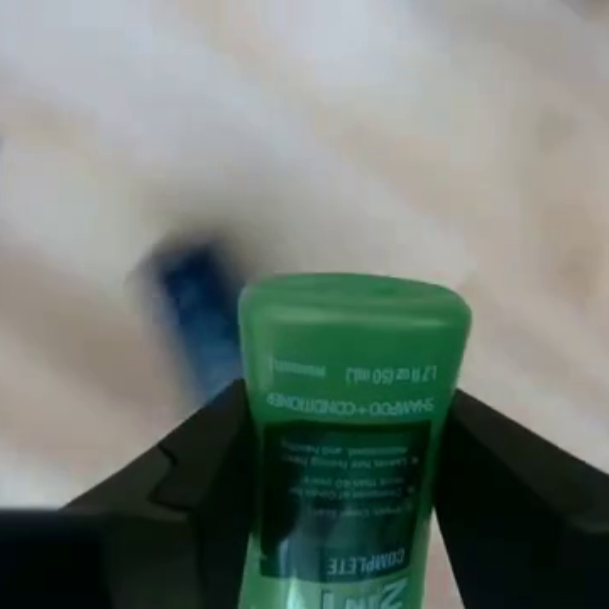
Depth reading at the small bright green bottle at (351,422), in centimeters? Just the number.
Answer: 7.9
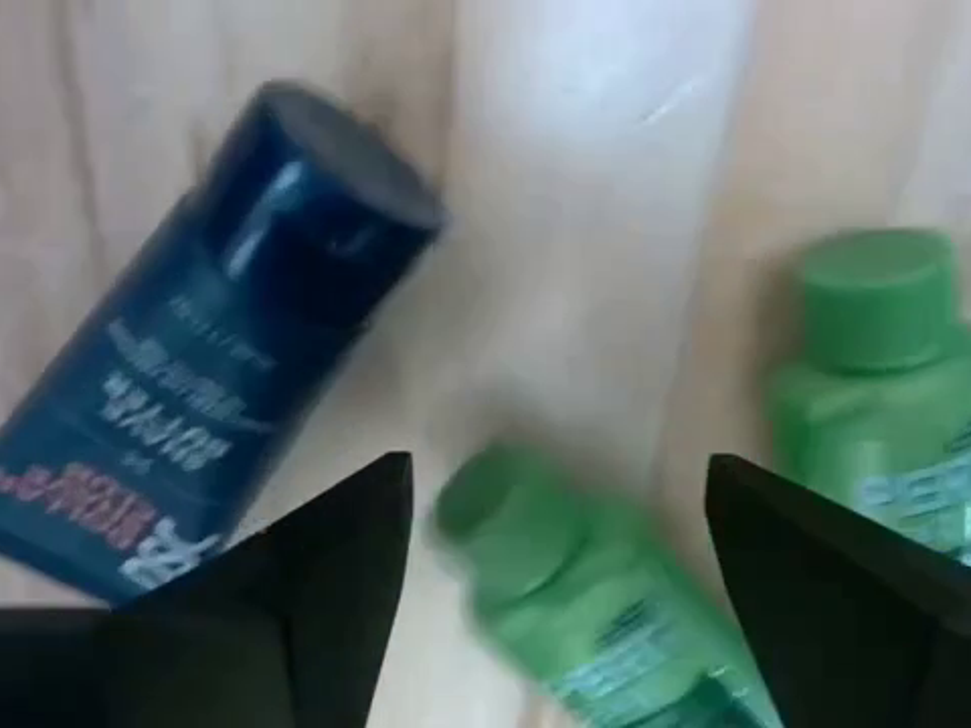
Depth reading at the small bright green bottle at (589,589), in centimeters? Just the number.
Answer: 11.4
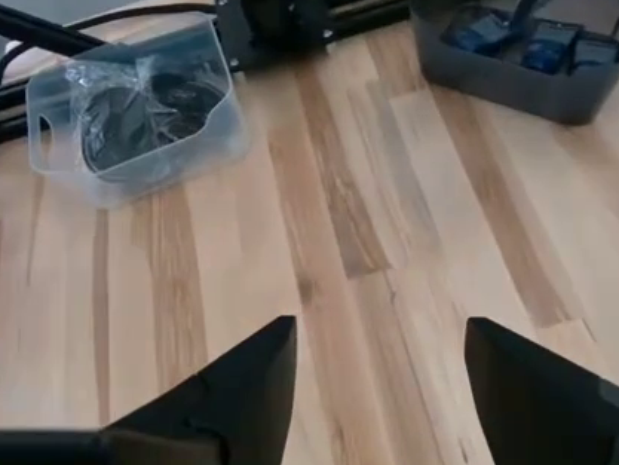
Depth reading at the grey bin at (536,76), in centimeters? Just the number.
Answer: 43.2
